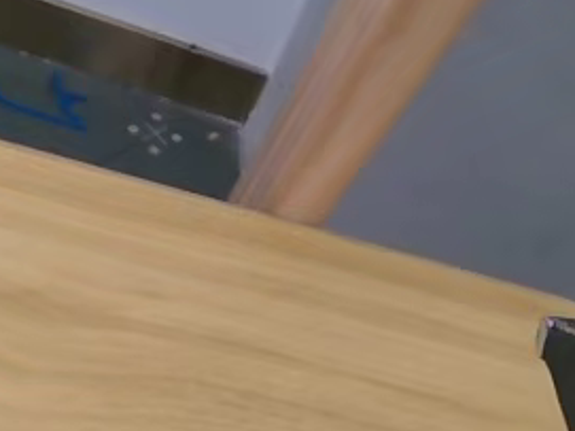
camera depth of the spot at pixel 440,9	0.25 meters
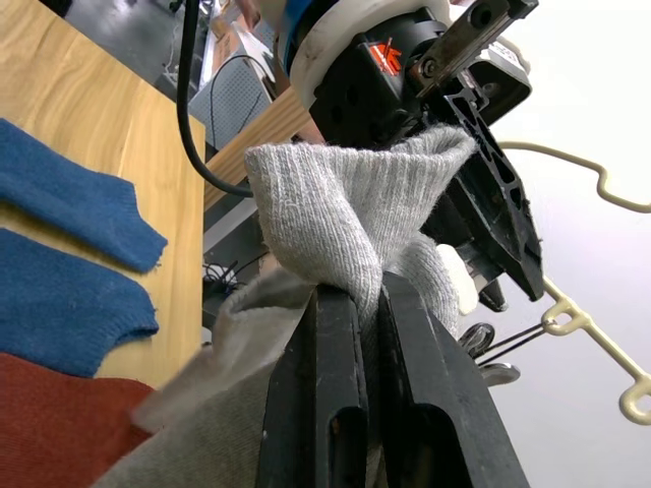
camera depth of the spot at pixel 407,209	0.10 meters
